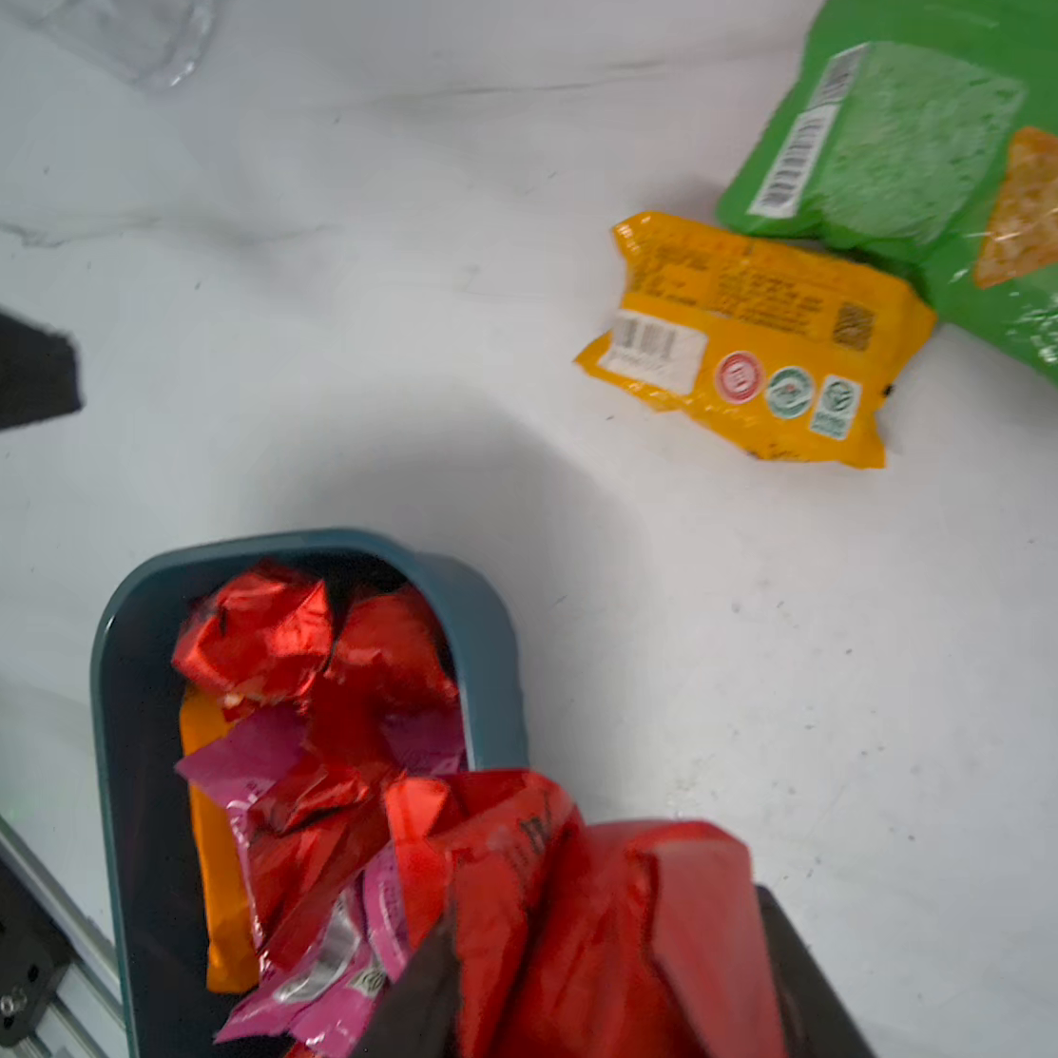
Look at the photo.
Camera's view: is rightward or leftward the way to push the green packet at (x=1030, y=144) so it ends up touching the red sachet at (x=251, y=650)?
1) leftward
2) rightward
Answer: 1) leftward
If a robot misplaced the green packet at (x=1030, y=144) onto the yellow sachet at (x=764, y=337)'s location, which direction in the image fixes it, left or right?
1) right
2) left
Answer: 1) right
